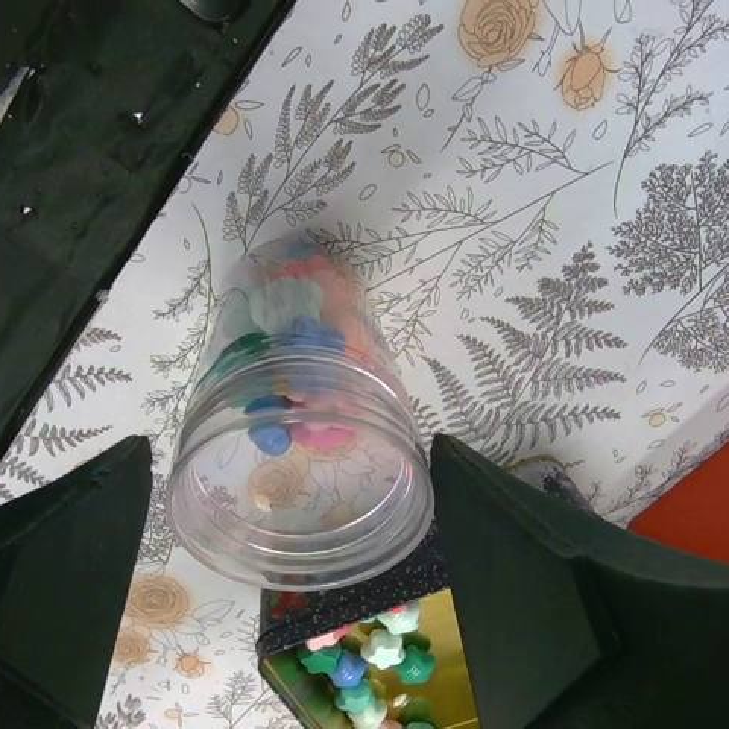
side shift to align with the jar seen at (301, 479) ... 0.1 inches to the right.
the jar seen at (301, 479) observed depth ... 6.2 inches.
